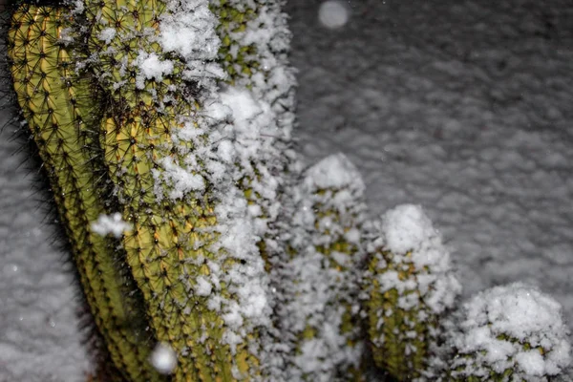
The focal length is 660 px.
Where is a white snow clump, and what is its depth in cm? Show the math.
Position in the image: (110, 224)
Endpoints: (91, 225), (130, 224)
Size in pixels = √((130 − 91)² + (225 − 224)²) = 39 px
True size ≈ 3.0 cm
Depth = focal length × true size / size in pixels = 660 × 3.0 / 39 = 50.8 cm
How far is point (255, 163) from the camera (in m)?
0.562
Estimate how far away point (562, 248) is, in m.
0.744
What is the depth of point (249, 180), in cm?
55.5
